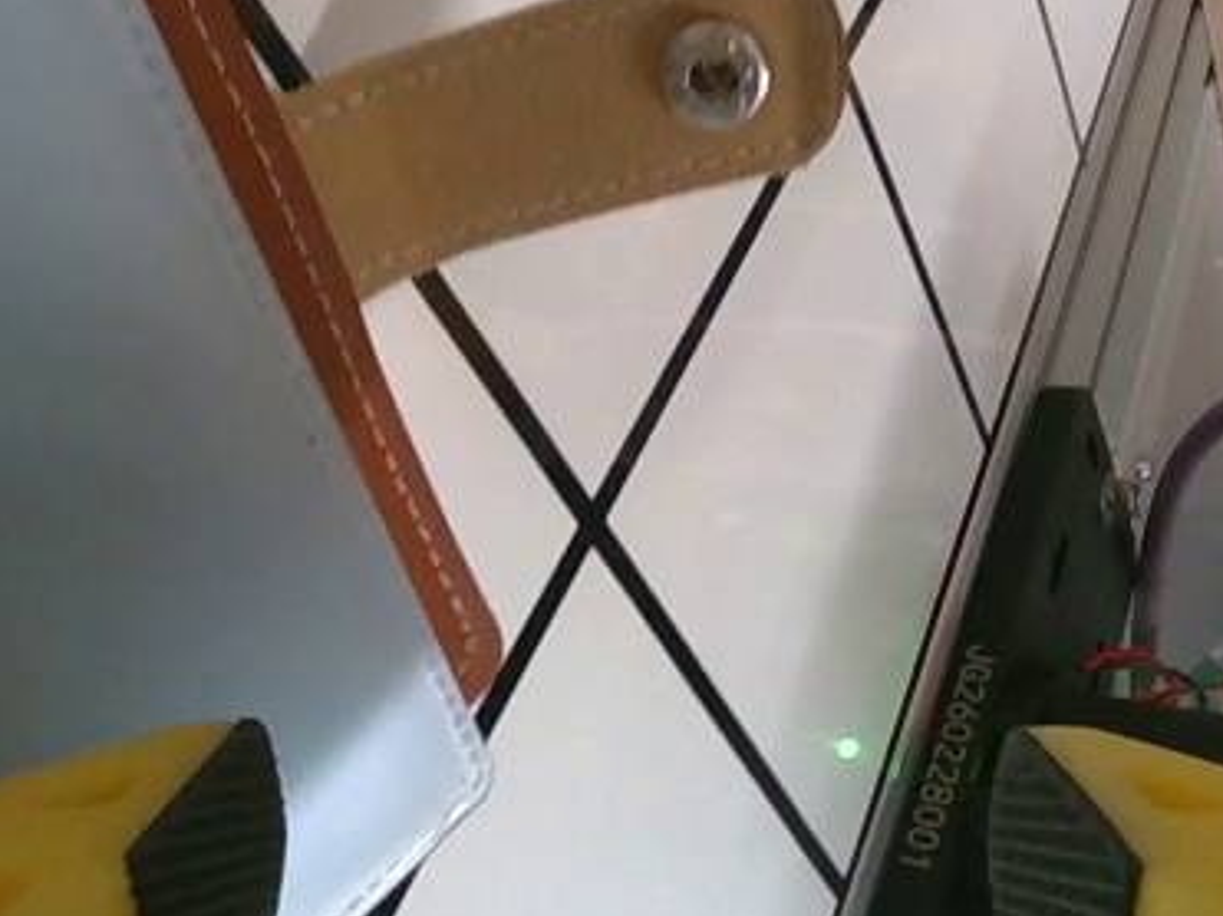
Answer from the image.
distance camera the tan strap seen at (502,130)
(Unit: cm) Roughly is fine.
12 centimeters

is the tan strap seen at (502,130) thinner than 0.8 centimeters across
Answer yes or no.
no

